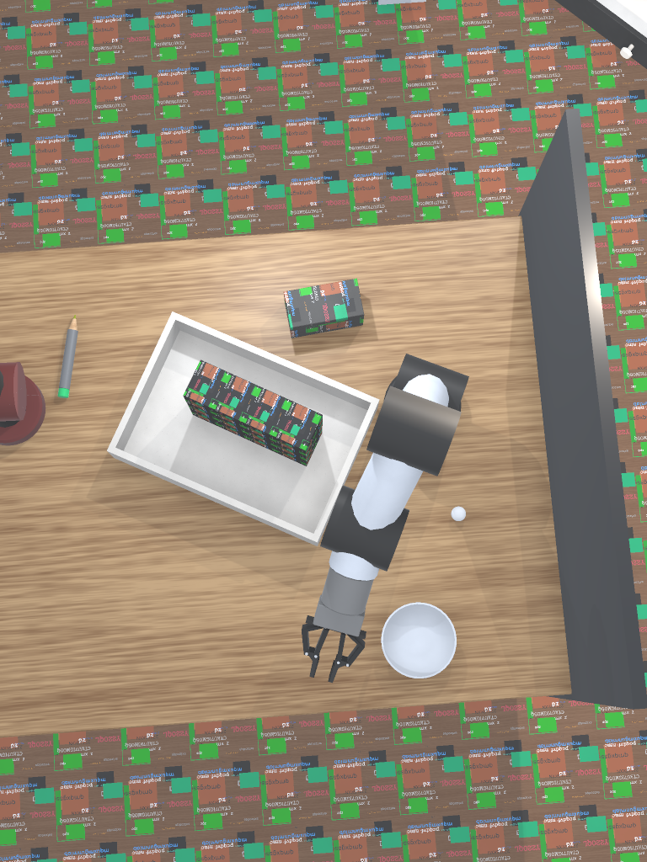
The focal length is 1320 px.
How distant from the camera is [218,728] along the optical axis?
292.7 centimetres

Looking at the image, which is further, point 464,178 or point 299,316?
point 464,178

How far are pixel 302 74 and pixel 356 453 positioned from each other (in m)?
1.348

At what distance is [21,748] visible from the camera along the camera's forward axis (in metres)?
2.918

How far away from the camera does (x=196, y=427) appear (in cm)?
225.7

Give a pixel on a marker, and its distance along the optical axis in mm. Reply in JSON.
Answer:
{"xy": [68, 359], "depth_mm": 2261}

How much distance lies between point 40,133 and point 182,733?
1460 millimetres

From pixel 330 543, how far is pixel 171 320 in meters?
0.503

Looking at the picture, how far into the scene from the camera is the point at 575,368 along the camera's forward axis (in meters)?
1.964

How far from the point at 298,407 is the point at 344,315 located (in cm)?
21.6

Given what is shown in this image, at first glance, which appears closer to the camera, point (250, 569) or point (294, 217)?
point (250, 569)

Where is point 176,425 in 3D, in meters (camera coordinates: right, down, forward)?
(-0.252, -0.009, 2.257)

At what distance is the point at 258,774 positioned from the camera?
114.55 inches

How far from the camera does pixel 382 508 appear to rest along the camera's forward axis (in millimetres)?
1936

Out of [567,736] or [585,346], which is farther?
[567,736]

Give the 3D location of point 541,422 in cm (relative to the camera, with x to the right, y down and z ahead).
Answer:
(37.5, -1.5, 226.3)

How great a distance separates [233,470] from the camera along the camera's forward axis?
7.362 feet

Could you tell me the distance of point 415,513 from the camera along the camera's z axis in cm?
223.5
